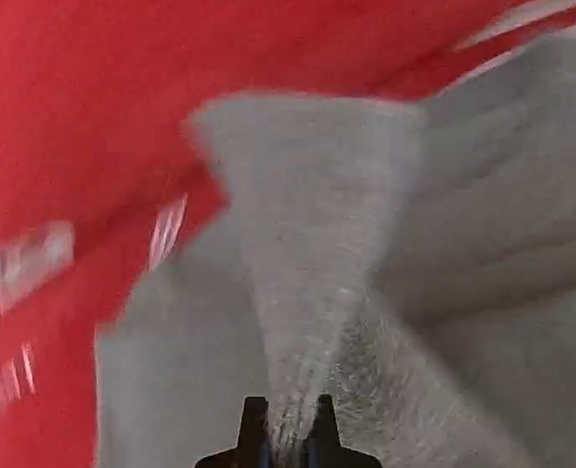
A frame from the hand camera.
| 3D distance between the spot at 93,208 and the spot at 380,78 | 0.227 m. |
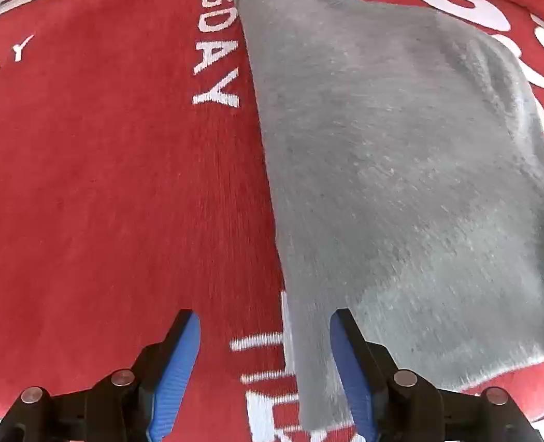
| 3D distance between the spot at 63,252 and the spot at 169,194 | 0.100 m. |
